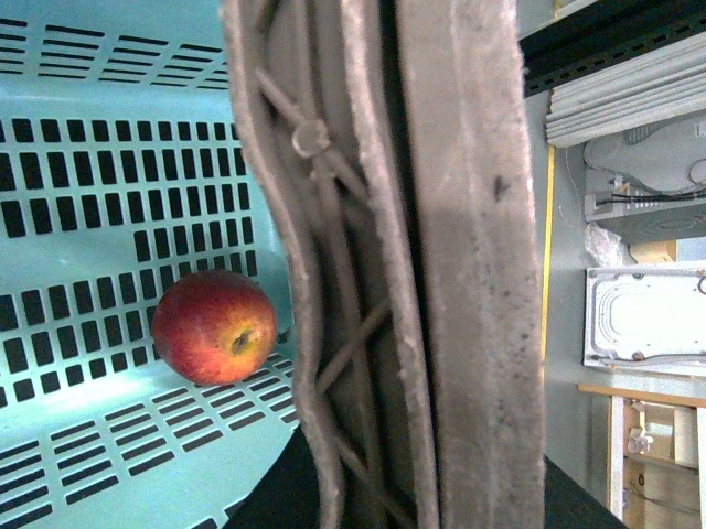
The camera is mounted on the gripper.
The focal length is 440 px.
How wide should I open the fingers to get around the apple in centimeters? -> 6.9cm.
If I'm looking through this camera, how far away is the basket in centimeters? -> 27.8cm.
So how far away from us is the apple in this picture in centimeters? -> 24.8cm.
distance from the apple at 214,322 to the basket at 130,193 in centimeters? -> 10.5cm.
